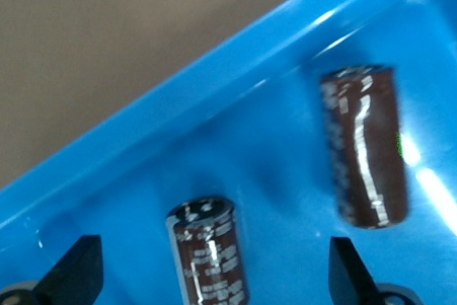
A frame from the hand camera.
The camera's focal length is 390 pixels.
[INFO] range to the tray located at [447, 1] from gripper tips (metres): 0.140
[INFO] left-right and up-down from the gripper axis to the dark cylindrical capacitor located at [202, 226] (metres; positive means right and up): [-0.005, 0.017]
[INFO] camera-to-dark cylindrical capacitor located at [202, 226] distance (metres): 0.156
